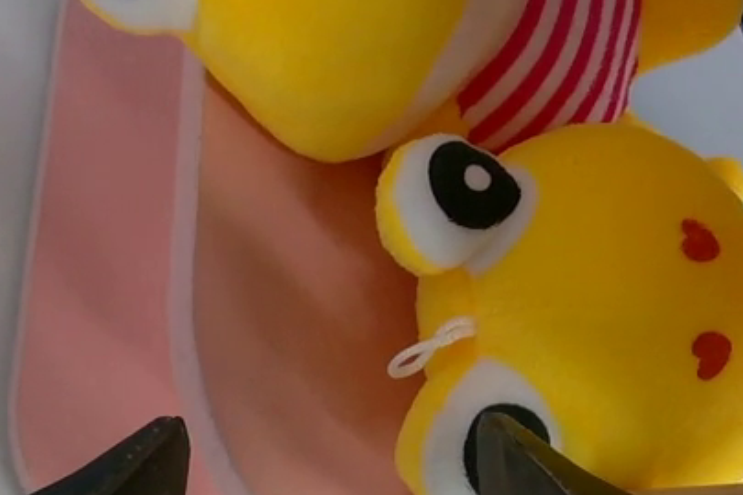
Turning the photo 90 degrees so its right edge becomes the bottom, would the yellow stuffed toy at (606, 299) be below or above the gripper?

below

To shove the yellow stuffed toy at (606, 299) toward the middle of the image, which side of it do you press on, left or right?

right

